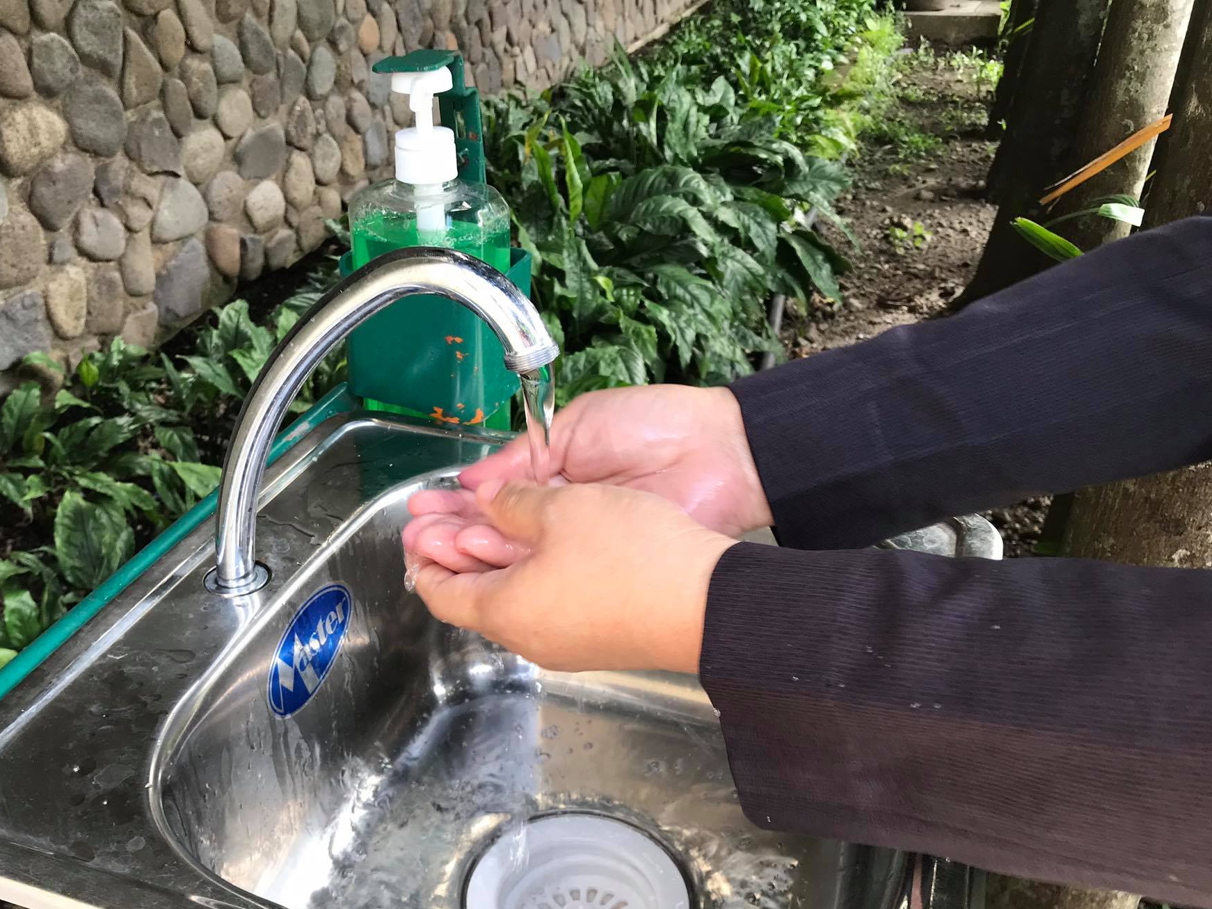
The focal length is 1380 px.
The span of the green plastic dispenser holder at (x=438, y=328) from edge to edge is 125mm.
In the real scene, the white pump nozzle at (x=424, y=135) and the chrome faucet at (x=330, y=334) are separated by 170mm, point to point.
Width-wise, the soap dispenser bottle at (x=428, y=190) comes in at 94mm.
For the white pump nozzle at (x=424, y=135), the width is 33mm.
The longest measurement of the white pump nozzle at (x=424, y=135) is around 66mm.
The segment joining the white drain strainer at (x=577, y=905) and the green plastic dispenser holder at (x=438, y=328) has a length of 373mm.
